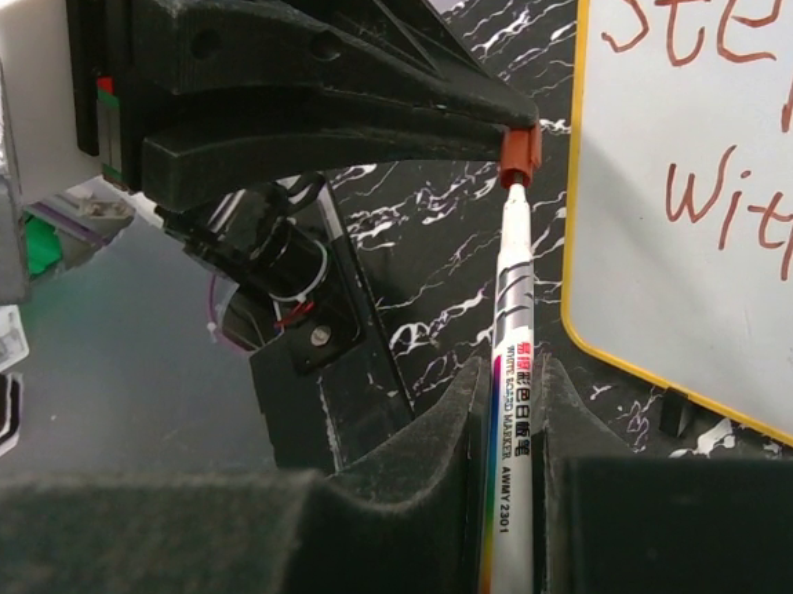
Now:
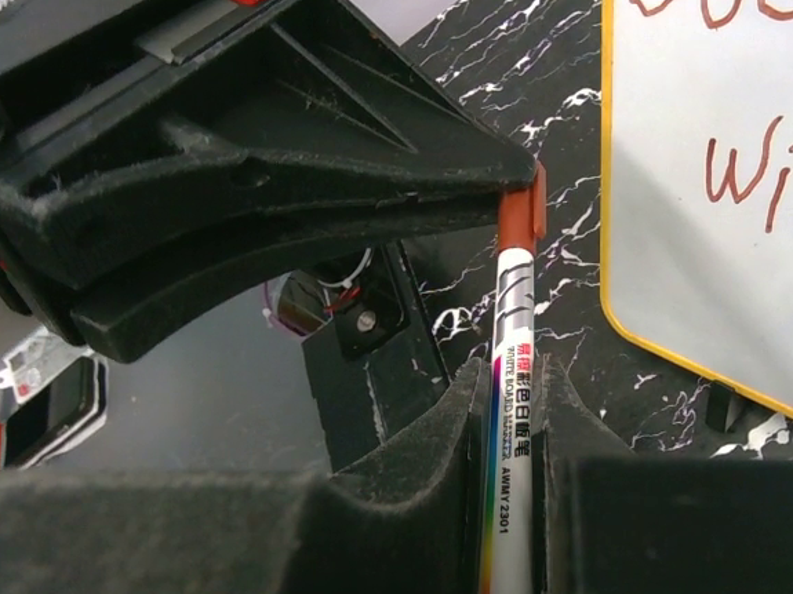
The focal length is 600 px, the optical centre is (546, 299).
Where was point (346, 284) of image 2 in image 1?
[300, 299]
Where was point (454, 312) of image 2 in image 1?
[412, 327]
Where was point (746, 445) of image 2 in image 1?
[696, 450]
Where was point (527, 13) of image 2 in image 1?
[486, 46]
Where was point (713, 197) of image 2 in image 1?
[672, 217]
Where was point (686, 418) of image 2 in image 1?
[639, 426]
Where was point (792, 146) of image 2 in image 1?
[743, 173]
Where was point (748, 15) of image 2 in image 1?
[708, 57]
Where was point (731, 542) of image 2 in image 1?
on the gripper
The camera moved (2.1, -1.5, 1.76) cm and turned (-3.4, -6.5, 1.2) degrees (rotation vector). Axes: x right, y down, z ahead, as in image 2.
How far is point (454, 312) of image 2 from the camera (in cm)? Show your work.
In image 1: (412, 327)
Lens distortion: small
Corrected for the turn = (412, 327) rotated by (3.4, 6.5, -1.2) degrees = (482, 293)
Shift in x = 482 - 454 = 28 px
Pixels from centre = 482 - 546 = -64 px
Depth = (focal length · move right - pixels from centre · move ahead) / shift = (600 · 2.1 - (-64) · 1.76) / 28 = (1260 - (-112.64)) / 28 = 1372.64 / 28 = 49.0 cm
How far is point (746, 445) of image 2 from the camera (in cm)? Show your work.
In image 1: (696, 450)
Lens distortion: small
Corrected for the turn = (696, 450) rotated by (3.4, 6.5, -1.2) degrees = (771, 413)
Shift in y = 413 - 445 = -32 px
Pixels from centre = 413 - 299 = 114 px
Depth = (focal length · move down - pixels from centre · move ahead) / shift = (600 · (-1.5) - 114 · 1.76) / (-32) = (-900 - 200.64) / (-32) = -1100.64 / (-32) = 34.4 cm
